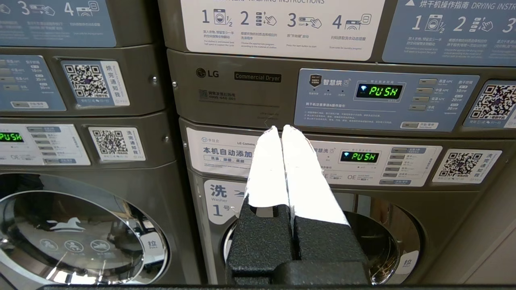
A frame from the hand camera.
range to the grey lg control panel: 0.43 m
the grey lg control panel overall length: 0.28 m
